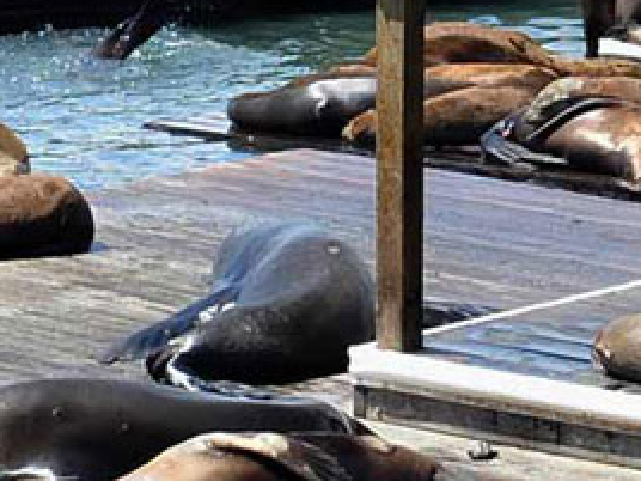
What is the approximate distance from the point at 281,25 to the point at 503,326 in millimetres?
7178

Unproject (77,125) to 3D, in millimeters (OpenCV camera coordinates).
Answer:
(-790, -375, 11393)

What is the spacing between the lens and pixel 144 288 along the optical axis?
7.41 m

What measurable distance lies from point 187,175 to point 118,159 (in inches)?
74.6

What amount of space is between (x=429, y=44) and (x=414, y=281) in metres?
4.63

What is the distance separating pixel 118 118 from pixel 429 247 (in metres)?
3.85

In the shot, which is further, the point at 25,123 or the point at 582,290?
the point at 25,123

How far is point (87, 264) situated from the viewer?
25.2 ft

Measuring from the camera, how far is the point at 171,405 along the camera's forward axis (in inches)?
222

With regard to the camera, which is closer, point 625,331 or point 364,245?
point 625,331

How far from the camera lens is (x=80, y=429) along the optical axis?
5616 millimetres

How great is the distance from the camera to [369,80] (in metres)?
10.4

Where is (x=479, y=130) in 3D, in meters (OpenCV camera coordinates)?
(0.46, -0.32, 9.98)

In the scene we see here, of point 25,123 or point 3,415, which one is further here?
point 25,123

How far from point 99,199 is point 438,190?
2.73 ft

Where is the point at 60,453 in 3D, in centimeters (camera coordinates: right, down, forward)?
(-41, 34, 560)

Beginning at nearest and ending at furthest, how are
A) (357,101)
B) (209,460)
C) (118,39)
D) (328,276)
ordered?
(209,460)
(328,276)
(357,101)
(118,39)

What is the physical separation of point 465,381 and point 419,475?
0.61 metres

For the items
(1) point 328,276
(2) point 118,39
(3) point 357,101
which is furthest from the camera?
(2) point 118,39

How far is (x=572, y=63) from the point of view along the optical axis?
10.8 m

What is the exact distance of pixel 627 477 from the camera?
5793 mm

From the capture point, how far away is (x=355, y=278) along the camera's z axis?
6697mm

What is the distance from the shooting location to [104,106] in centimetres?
1175
